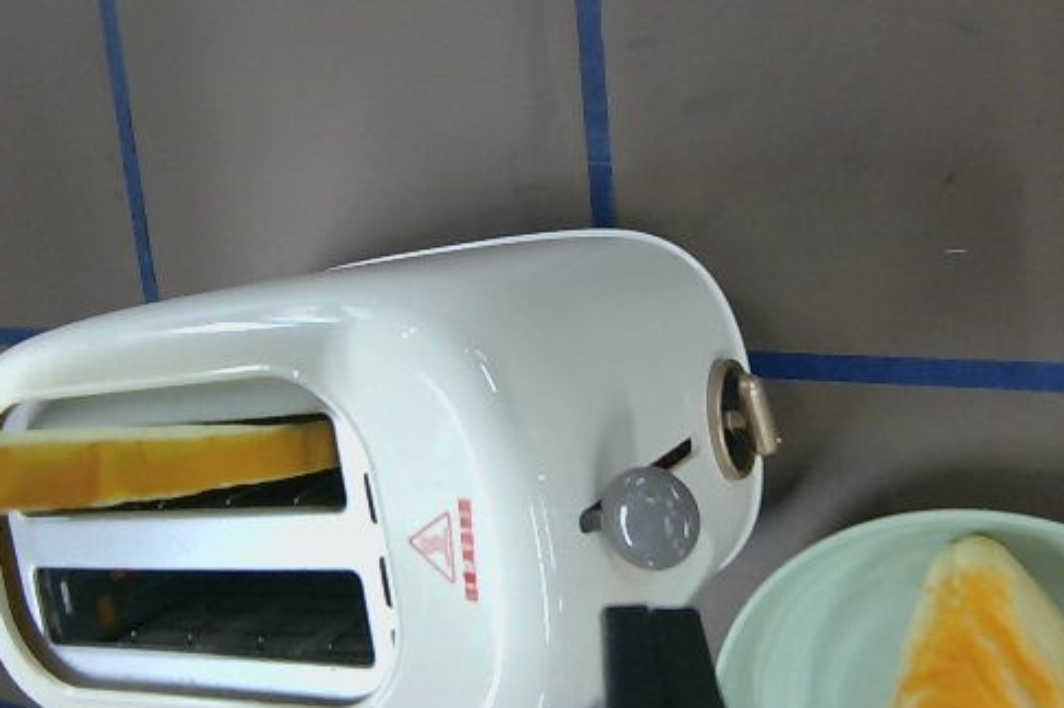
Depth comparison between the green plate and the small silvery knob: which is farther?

It would be the green plate.

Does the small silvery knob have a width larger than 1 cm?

Yes

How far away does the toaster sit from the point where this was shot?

Depth: 24.2 cm.

